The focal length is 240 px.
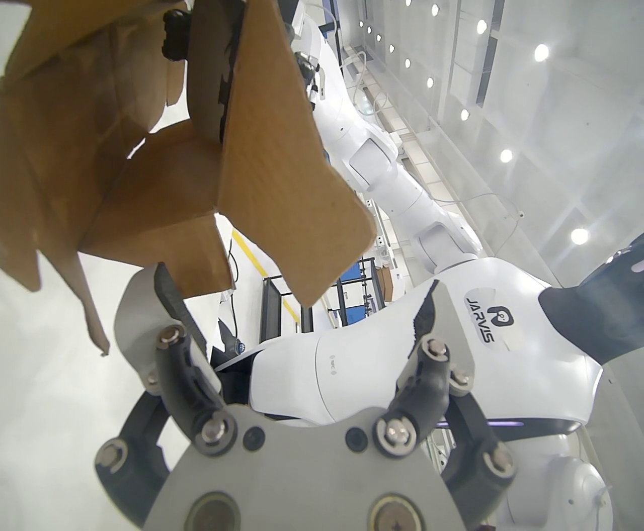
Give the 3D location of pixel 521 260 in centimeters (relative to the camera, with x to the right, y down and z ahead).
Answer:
(334.5, -15.2, 360.2)

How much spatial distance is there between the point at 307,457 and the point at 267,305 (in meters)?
2.24

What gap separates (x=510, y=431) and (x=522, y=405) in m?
0.05

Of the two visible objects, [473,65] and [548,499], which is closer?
[548,499]

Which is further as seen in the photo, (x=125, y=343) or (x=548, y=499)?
(x=548, y=499)

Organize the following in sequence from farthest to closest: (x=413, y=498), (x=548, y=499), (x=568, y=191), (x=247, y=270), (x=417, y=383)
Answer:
1. (x=568, y=191)
2. (x=247, y=270)
3. (x=548, y=499)
4. (x=417, y=383)
5. (x=413, y=498)

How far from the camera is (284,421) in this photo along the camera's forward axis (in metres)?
0.52

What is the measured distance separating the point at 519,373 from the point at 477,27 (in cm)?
512.2

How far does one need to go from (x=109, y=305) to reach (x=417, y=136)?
6.34 meters

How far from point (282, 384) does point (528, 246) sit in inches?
180.70

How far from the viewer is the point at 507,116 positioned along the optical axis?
3.30 metres

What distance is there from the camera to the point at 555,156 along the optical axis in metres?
2.85

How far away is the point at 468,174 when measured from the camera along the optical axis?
424.8 cm

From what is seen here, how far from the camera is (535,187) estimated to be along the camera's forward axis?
10.543 feet

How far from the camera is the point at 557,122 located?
2.69 m

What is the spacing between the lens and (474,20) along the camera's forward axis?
3.12m

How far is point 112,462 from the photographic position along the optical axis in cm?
5.9

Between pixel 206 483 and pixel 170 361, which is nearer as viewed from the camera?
pixel 206 483

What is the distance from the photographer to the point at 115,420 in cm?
23.3

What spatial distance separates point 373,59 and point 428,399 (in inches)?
302.07

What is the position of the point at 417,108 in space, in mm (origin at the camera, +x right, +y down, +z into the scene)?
(2363, -3464, 4996)

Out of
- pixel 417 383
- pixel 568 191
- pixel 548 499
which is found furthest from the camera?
pixel 568 191

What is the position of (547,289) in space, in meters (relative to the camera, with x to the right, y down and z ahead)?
(0.399, 0.032, 0.377)
